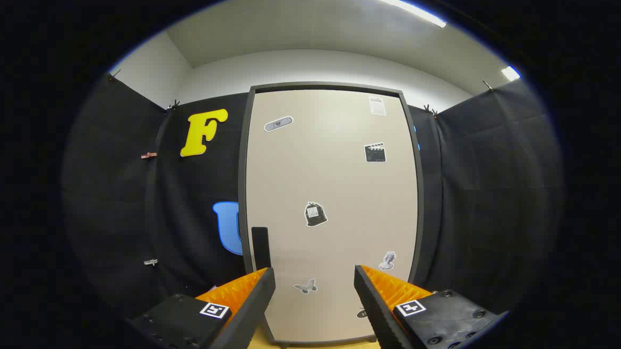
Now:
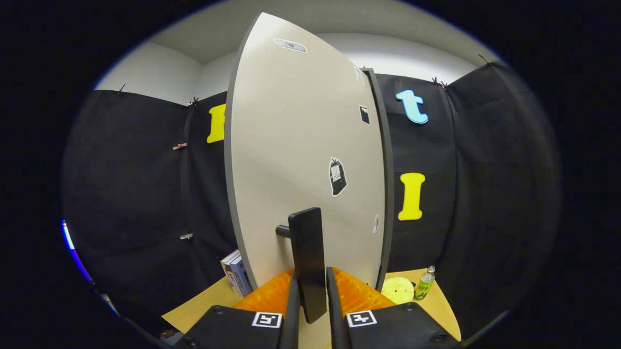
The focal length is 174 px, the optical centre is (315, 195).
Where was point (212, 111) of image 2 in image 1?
[191, 118]
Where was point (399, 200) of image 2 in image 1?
hidden
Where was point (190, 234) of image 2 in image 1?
[155, 259]
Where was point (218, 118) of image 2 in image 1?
[198, 129]
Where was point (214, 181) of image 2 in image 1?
[184, 202]
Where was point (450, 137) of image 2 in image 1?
[434, 166]
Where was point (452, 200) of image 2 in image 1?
[434, 227]
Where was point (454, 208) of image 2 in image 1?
[436, 234]
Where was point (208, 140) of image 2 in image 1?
[182, 153]
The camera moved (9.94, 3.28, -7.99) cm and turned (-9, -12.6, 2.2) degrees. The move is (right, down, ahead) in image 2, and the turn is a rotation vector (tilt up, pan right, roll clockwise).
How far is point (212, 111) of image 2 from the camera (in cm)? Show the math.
Match in image 1: (191, 118)
Lens distortion: too large to triangulate
Depth by eye ≈ 82.6 cm
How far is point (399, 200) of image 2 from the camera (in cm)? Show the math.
Match in image 1: hidden, so can't triangulate
Depth by eye ≈ 83.6 cm
